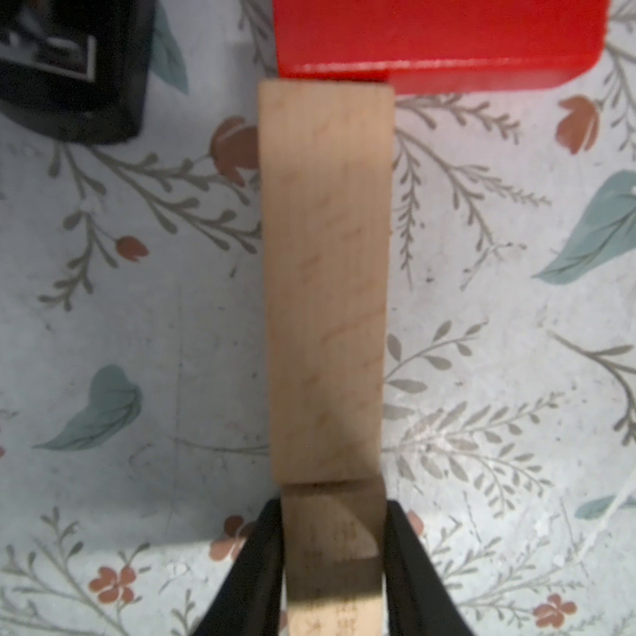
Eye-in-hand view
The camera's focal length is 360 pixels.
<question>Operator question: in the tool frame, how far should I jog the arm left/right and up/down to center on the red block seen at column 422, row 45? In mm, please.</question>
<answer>16 mm to the right, 99 mm up</answer>
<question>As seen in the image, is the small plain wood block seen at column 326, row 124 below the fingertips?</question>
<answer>no</answer>
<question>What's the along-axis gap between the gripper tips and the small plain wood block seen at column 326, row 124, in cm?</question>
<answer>0.9 cm</answer>
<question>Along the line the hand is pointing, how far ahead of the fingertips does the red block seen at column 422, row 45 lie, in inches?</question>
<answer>0.5 in</answer>
